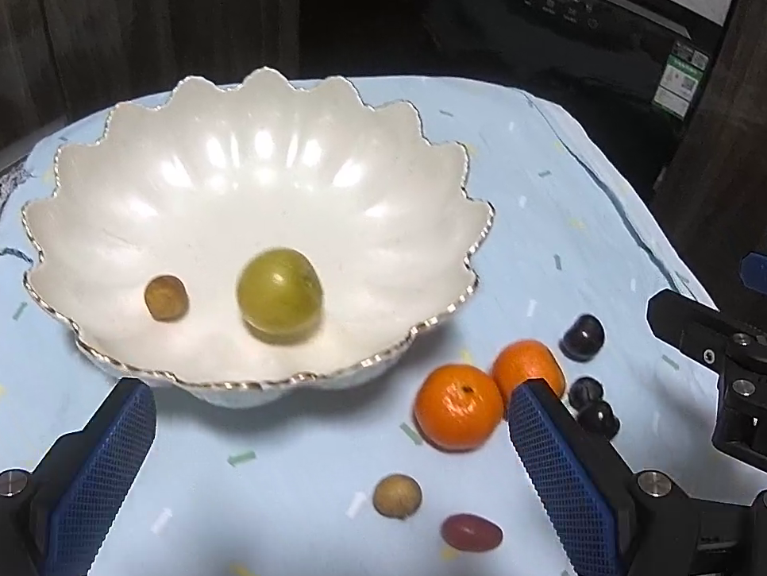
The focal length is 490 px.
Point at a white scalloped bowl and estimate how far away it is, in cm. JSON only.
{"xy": [257, 154], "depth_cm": 38.2}
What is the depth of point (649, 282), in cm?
31.9
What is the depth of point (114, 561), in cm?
18.5
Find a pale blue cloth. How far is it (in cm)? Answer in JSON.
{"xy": [273, 512], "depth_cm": 21.3}
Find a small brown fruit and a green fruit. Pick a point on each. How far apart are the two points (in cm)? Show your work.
Small brown fruit: pixel (165, 298), depth ≈ 27.1 cm
Green fruit: pixel (280, 295), depth ≈ 25.6 cm
Offset across the image ≈ 6.9 cm
Depth offset = 27.1 - 25.6 = 1.5 cm
Total distance = √(offset across the image² + depth offset²) = √(6.9² + 1.5²) = 7.1 cm
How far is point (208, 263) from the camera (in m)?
0.32
